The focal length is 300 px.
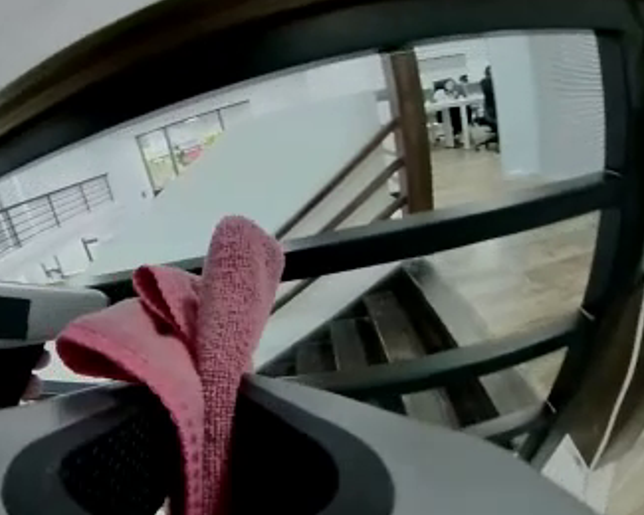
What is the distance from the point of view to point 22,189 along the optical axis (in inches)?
146.67

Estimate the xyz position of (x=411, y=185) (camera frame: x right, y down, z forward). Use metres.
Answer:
(0.454, -0.350, 1.529)

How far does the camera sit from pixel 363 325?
5.525 ft

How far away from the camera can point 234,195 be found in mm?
1551

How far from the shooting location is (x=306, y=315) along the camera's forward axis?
1.825m

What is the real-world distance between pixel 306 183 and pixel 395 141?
1.633 ft

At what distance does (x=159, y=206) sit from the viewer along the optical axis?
5.034 feet

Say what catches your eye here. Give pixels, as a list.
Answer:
- cloth (203, 331)

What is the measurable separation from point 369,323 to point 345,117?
108.3 centimetres

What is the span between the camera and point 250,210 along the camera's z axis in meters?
1.593

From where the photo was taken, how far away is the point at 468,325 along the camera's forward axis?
1180 mm

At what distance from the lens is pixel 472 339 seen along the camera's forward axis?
3.645 feet

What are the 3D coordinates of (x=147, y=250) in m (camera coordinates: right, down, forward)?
(-1.071, -0.032, 1.631)

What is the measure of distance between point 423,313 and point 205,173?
1310mm

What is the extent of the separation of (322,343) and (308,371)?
0.228 m

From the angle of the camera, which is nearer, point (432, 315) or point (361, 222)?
point (432, 315)

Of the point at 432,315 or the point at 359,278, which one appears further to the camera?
the point at 359,278
